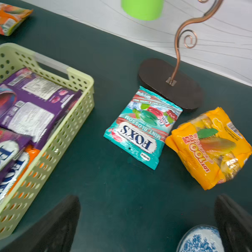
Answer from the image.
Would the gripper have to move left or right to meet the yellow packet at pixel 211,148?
With respect to the fingers, the yellow packet at pixel 211,148 is located on the right.
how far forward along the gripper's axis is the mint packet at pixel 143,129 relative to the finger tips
The fingertips would draw even with the mint packet at pixel 143,129 after a forward move of 24.2 centimeters.
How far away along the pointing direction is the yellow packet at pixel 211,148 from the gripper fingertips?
Along the tool axis, the yellow packet at pixel 211,148 sits beyond the tool tip by 20.2 centimeters.
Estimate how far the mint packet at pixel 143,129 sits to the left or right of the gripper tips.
Measured sideways from the fingers, the position of the mint packet at pixel 143,129 is 0.6 centimeters left.
